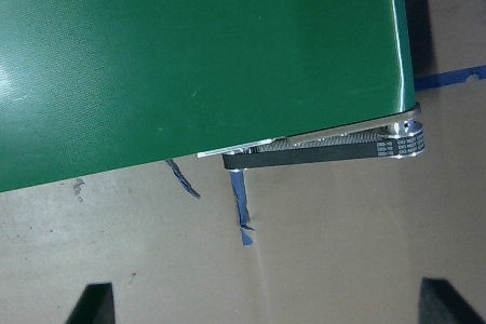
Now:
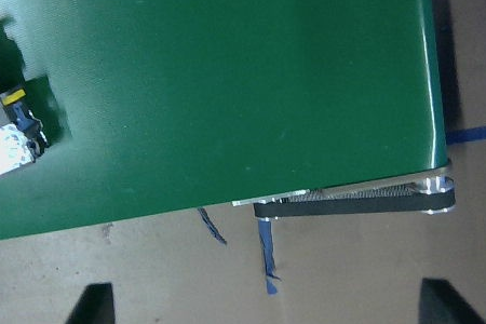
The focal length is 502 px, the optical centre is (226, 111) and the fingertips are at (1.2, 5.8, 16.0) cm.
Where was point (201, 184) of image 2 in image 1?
[163, 135]
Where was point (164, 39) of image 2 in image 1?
out of view
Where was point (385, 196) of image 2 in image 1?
[353, 142]
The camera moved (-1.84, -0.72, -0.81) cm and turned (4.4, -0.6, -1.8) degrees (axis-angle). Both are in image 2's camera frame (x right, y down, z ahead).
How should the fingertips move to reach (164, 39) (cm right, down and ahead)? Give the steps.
Match in image 1: out of view, so can't triangulate
Depth by eye ≈ 28.4 cm
Right of the camera = (x − centre x) × depth ÷ focal length = (164 − 226) × 28.4 ÷ 502 = -3.5 cm
Down from the camera = (y − centre y) × depth ÷ focal length = (39 − 111) × 28.4 ÷ 502 = -4.1 cm
Offset = (right, down, depth) − fingertips = (-3.5, -4.1, 28.4) − (1.2, 5.8, 16.0) = (-4.7, -9.9, 12.4) cm
Between the fingers? no
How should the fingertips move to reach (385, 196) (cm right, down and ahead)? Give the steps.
Match in image 1: (353, 142)
Lens distortion: small
Corrected for the turn = (353, 142) rotated by (-4.4, 0.6, 1.8) degrees = (358, 185)
Parallax in x = 358 − 385 = -27 px
Pixels from centre = 358 − 226 = 132 px
Depth = (focal length × move right − pixels from centre × move ahead) ÷ parallax = (502 × (-1.84) − 132 × (-0.81)) ÷ (-27) = (-923.68 − (-106.92)) ÷ (-27) = -816.76 ÷ (-27) = 30.3 cm
Right of the camera = (x − centre x) × depth ÷ focal length = (385 − 226) × 30.3 ÷ 502 = 9.6 cm
Down from the camera = (y − centre y) × depth ÷ focal length = (196 − 111) × 30.3 ÷ 502 = 5.1 cm
Offset = (right, down, depth) − fingertips = (9.6, 5.1, 30.3) − (1.2, 5.8, 16.0) = (8.4, -0.7, 14.3) cm
Between the fingers? no
